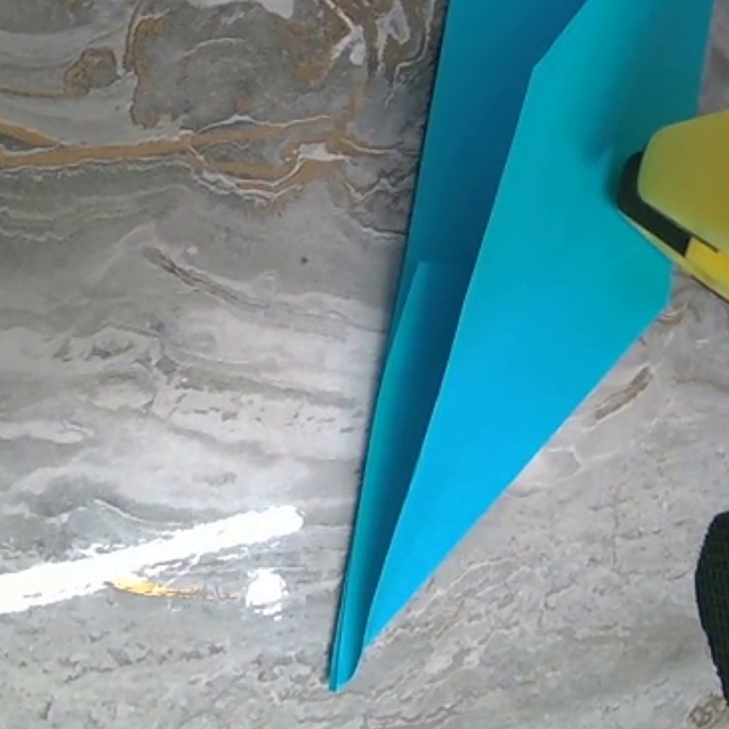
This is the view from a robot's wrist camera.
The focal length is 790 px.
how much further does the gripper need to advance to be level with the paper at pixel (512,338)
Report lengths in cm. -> approximately 8.3 cm
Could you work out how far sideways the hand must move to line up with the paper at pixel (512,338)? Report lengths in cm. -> right by 4.4 cm
